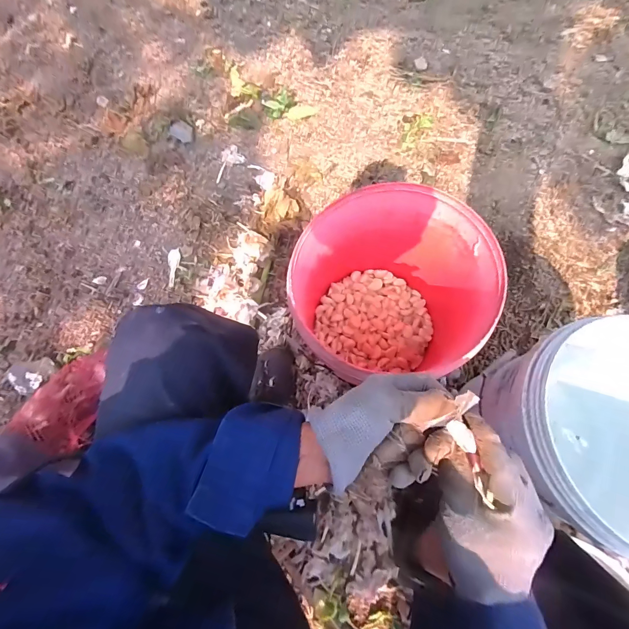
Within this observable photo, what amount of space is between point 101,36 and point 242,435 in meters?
1.456

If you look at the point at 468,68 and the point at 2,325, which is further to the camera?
the point at 468,68

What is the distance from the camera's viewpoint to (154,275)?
0.861 meters

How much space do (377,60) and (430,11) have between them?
326 mm

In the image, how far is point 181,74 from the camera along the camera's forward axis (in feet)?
3.489

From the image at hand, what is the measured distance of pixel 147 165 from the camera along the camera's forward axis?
37.77 inches

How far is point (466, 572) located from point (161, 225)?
946 mm

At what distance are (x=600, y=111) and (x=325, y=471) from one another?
1.385m

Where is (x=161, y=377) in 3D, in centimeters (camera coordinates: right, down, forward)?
(-15.1, 6.2, 32.7)

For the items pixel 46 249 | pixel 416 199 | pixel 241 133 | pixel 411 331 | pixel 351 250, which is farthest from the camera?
pixel 241 133

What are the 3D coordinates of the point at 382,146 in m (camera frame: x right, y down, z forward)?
(0.204, -0.504, 0.999)

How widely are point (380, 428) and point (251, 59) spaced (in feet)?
4.140

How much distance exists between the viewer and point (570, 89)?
3.465ft

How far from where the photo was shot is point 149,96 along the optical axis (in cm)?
102.8

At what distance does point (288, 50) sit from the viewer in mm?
1112

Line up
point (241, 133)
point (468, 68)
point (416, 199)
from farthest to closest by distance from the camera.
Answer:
point (468, 68), point (241, 133), point (416, 199)

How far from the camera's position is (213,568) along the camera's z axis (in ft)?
0.991

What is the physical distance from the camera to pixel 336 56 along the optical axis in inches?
43.65

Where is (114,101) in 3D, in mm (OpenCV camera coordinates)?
(-611, -649, 1014)

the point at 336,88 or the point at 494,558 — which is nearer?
the point at 494,558

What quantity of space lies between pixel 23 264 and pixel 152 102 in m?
0.602

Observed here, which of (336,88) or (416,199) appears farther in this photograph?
(336,88)

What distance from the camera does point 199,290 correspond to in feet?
2.728
